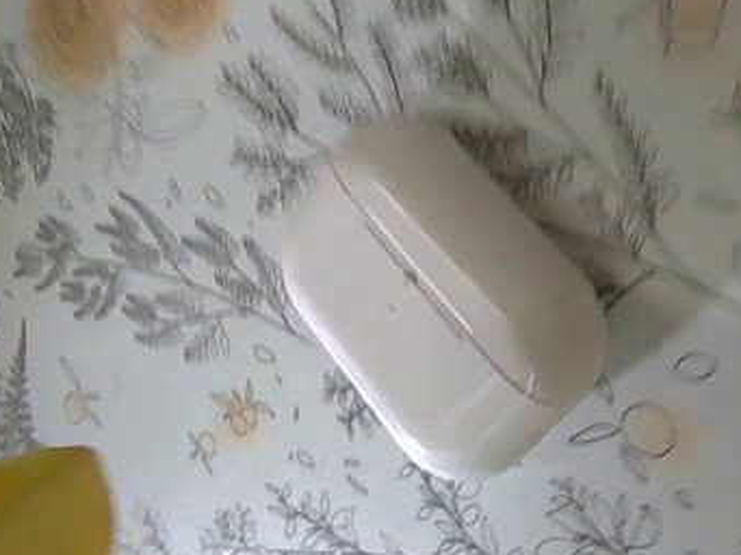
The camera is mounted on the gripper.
How long is the closed white charging case seen at [445, 295], as best you can tell? Roughly is fine.
=> 2 inches
What distance separates the closed white charging case seen at [445, 295] from the camera?
Options: 5 inches | 11 inches
=> 5 inches
